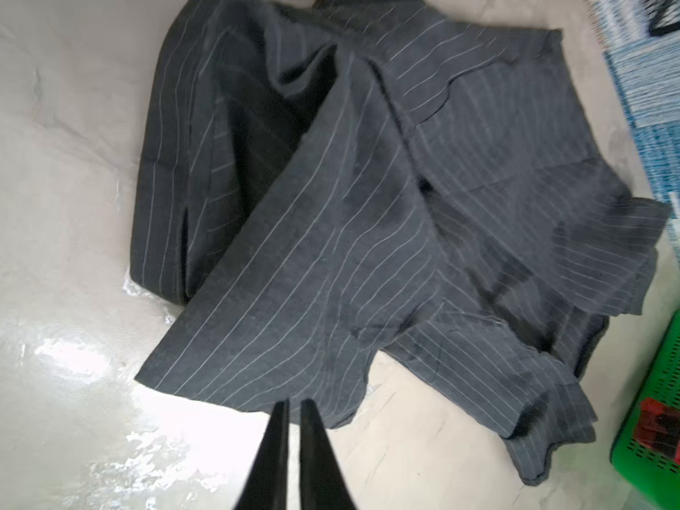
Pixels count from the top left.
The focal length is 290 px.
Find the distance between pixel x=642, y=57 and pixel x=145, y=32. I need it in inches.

21.9 in.

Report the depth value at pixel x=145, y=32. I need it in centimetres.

15.3 cm.

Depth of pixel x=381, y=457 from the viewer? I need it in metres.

0.305 m.

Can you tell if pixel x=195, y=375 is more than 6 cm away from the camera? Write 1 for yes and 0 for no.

1

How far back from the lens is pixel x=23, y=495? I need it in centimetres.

15.2 cm.

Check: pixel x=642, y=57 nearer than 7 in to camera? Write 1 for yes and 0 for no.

0

